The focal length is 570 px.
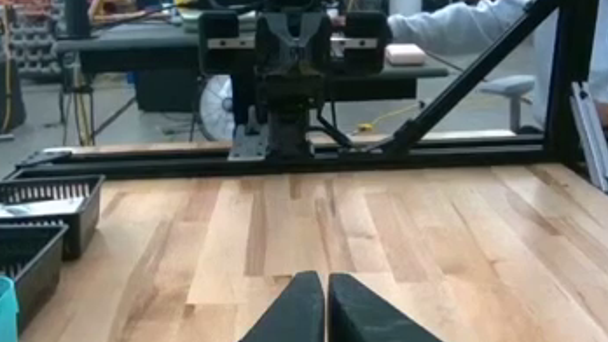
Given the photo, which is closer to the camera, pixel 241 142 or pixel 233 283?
pixel 233 283

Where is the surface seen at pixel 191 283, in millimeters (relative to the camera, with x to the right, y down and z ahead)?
(-92, 91, 451)

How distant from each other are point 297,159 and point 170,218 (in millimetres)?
196

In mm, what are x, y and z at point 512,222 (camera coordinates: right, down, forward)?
(197, 49, 544)

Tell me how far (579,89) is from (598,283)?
0.313 meters

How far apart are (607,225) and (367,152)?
275 millimetres

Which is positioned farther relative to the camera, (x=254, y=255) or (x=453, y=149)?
(x=453, y=149)

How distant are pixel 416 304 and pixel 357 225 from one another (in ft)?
0.437

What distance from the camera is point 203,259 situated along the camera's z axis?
487 millimetres

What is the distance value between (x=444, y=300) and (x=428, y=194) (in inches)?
8.07

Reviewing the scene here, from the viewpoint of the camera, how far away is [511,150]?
70.2 cm

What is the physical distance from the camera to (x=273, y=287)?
17.55 inches

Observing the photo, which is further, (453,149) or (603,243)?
(453,149)

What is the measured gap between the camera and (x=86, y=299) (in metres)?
0.431

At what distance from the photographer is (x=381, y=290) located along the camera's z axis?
438mm

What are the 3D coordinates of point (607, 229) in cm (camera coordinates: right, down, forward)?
(27.4, 5.3, 52.4)

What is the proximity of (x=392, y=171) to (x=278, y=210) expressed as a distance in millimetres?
169

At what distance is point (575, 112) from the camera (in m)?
0.676

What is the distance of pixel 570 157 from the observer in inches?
27.57

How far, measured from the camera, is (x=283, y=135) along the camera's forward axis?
702 millimetres

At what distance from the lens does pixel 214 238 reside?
523 millimetres
